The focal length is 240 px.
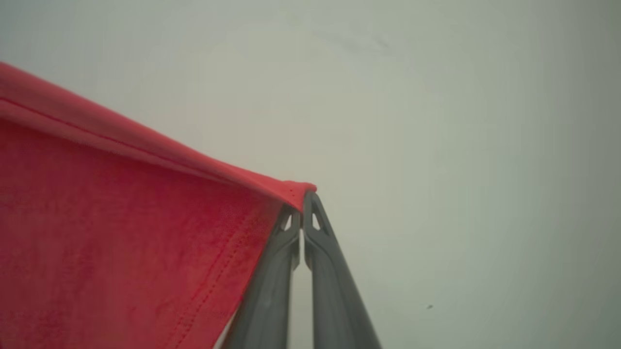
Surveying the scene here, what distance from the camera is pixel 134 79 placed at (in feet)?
0.92

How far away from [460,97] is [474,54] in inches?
2.55

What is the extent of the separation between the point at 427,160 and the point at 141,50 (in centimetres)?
37.6

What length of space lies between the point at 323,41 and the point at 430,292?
0.34 metres

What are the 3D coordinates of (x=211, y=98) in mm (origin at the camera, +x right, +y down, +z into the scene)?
(-121, -114, 285)

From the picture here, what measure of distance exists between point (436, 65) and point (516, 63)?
114 millimetres

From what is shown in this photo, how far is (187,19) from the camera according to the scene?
0.29m

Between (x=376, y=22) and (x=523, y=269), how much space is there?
36.1 cm

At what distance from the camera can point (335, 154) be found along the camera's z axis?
28.8 centimetres

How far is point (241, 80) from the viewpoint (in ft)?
0.95

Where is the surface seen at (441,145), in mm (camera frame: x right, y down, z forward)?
(160, -59, 293)

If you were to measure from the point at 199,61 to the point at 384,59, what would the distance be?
230mm

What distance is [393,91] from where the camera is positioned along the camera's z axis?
299 millimetres

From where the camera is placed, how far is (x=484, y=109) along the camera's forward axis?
0.977 feet

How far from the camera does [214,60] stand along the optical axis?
287 millimetres

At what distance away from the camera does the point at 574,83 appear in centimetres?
29.9

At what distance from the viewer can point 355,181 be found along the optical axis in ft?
0.94

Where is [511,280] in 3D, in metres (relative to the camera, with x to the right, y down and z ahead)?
(0.241, 0.107, 0.278)
